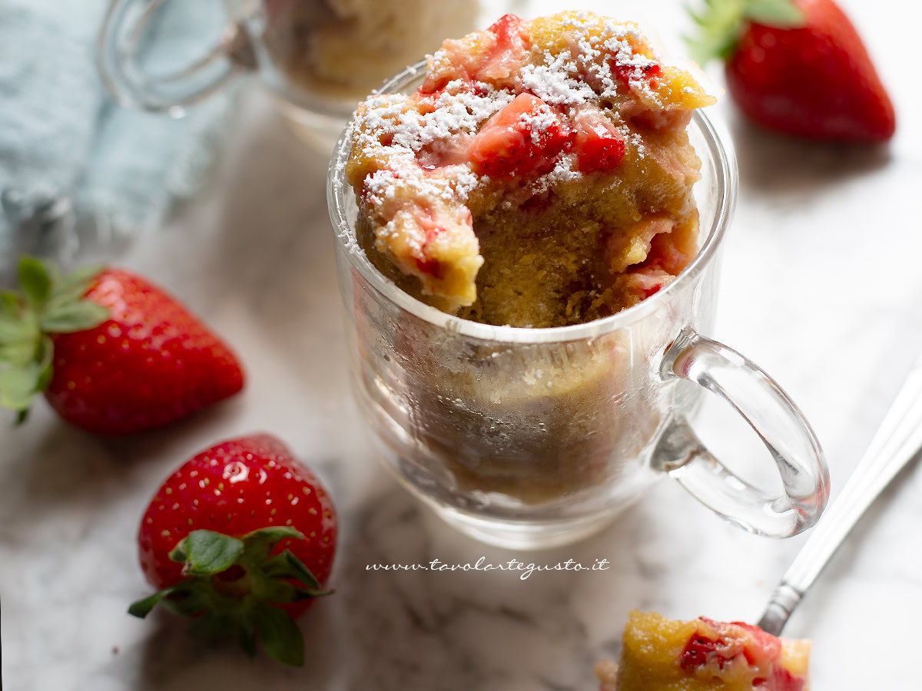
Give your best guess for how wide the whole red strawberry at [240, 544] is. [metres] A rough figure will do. Close to 0.04 m.
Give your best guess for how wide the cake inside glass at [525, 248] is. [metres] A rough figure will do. Close to 0.06 m.
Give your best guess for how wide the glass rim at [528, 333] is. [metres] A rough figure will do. Close to 0.07 m.
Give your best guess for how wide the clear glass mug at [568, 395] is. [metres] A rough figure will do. Close to 0.09 m.
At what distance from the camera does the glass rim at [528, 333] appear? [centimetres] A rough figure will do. Looks like 25 cm.
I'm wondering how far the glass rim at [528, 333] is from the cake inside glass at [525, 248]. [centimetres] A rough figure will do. Roughly 2 cm.
